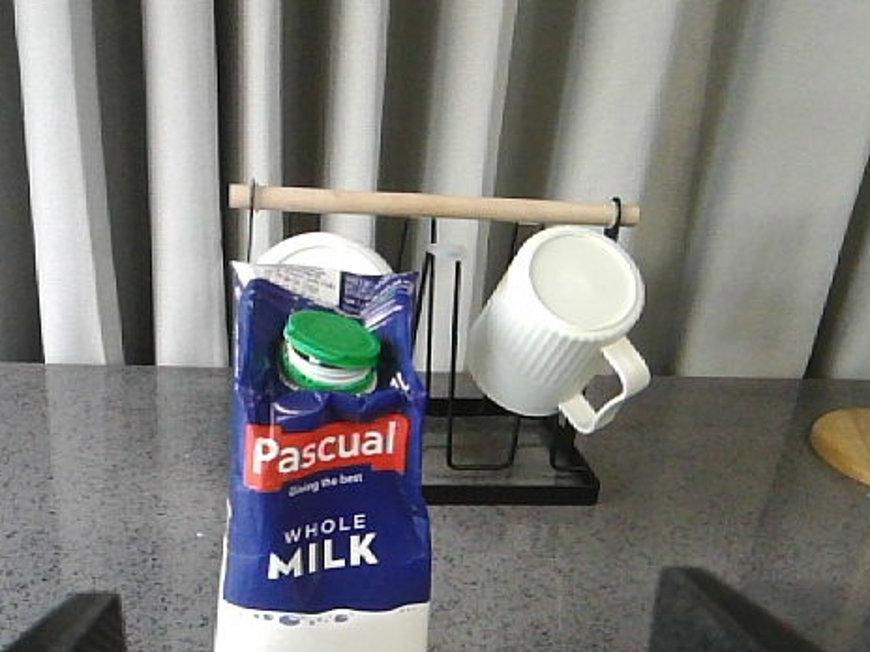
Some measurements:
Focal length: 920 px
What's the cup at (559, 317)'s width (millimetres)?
97
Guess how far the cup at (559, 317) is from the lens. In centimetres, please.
49.6
